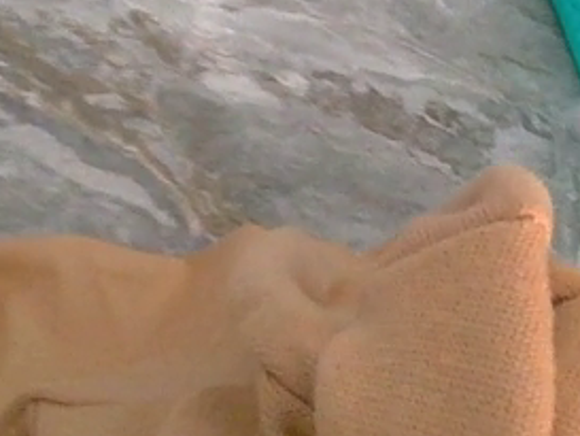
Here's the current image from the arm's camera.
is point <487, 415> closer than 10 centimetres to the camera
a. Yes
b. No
a
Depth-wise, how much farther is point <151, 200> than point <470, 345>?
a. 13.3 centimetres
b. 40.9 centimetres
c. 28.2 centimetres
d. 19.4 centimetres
c
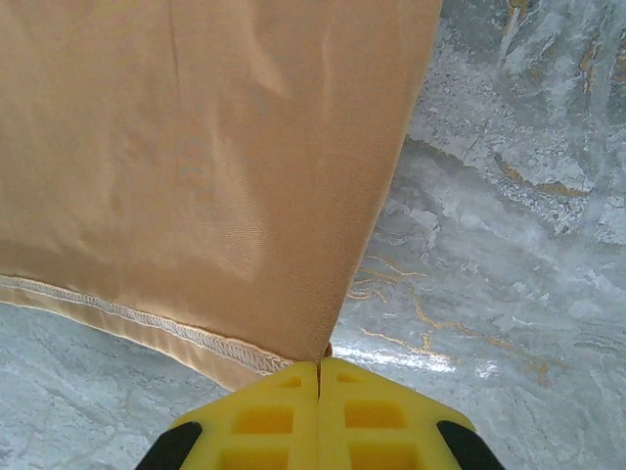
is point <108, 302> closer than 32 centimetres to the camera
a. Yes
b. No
a
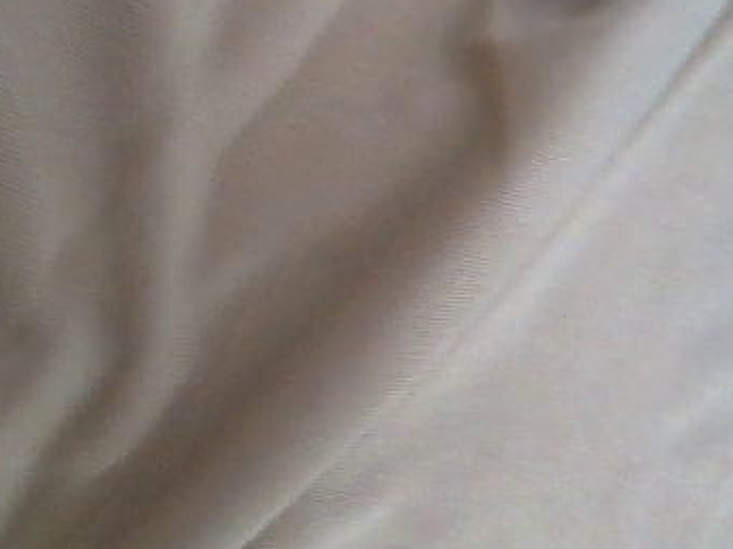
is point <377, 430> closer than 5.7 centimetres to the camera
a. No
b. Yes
a
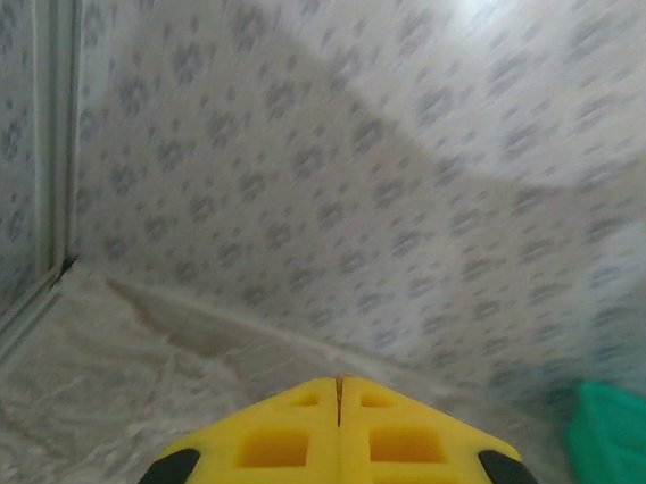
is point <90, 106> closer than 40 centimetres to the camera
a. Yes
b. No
b
